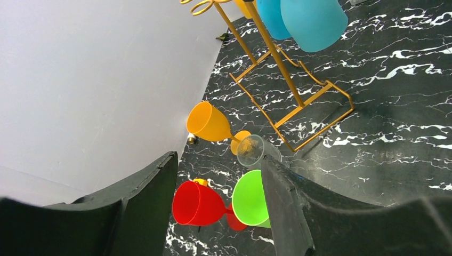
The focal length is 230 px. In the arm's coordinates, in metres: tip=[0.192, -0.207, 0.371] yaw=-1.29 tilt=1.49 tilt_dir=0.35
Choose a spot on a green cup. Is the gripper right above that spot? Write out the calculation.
Green cup: at (248, 197)
Going straight down, the gripper lands at: (360, 232)
Error right in the picture ≈ -0.129 m
Error up in the picture ≈ 0.055 m
Picture right, in the arm's axes = (cos(yaw), sin(yaw)) = (cos(-1.29), sin(-1.29)) = (0.277, -0.961)
Picture up, in the arm's axes = (-sin(yaw), cos(yaw)) = (0.961, 0.277)
Move = error right × picture right + error up × picture up = -0.129 × (0.277, -0.961) + 0.055 × (0.961, 0.277) = (0.017, 0.139) m
Target = tip + move = (0.192, -0.207) + (0.017, 0.139) = (0.209, -0.068) m
Distance to move = √(0.017² + 0.139²) = 0.140 m
Lined up (within 0.02 m)? 0.140 ≥ 0.02, so no
